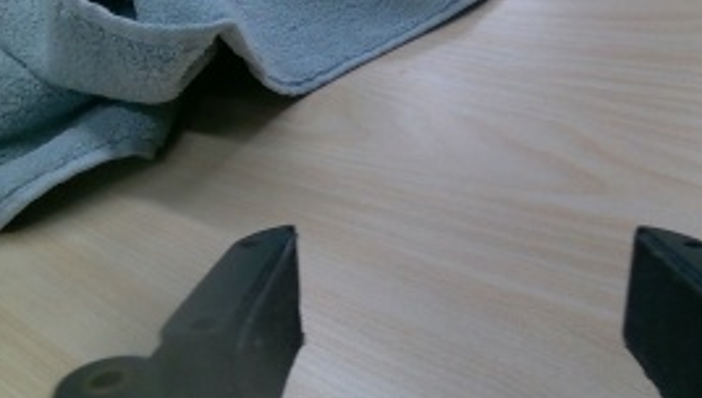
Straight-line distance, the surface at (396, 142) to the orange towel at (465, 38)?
No orange towel in view, so I can't say.
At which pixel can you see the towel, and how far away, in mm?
(56, 61), 241 mm
